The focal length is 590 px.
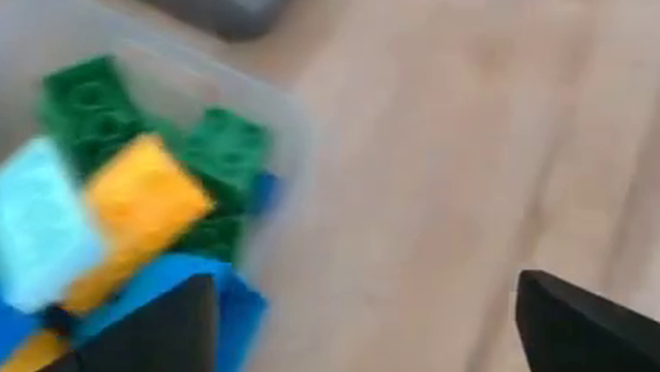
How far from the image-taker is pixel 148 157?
0.210m

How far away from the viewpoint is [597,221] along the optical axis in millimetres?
323

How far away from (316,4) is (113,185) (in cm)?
18.6

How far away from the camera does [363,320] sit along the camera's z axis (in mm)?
284

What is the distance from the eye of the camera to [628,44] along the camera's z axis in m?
0.370

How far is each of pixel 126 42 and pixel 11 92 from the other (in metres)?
0.056

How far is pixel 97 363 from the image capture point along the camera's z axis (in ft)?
0.228

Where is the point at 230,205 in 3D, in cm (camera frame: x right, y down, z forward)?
(-4.0, 0.8, 23.6)

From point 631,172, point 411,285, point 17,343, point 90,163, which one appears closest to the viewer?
point 17,343

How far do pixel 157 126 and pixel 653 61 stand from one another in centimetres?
30.2

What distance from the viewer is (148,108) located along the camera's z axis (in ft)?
0.842

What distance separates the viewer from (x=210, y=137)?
9.43 inches

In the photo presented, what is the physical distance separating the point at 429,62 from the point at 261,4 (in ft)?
0.333

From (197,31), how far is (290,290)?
15.2cm

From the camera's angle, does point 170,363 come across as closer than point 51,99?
Yes

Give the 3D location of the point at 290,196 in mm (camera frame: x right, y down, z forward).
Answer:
(-20, 5, 301)

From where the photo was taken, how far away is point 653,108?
0.356 meters

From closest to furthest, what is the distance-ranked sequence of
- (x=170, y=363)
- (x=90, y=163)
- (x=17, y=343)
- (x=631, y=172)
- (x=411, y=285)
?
(x=170, y=363) → (x=17, y=343) → (x=90, y=163) → (x=411, y=285) → (x=631, y=172)

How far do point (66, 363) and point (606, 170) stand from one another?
0.325 m

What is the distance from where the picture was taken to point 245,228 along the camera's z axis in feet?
0.777

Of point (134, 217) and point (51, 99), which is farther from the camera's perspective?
point (51, 99)

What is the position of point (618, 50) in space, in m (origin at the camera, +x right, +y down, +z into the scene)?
(0.177, -0.083, 0.367)
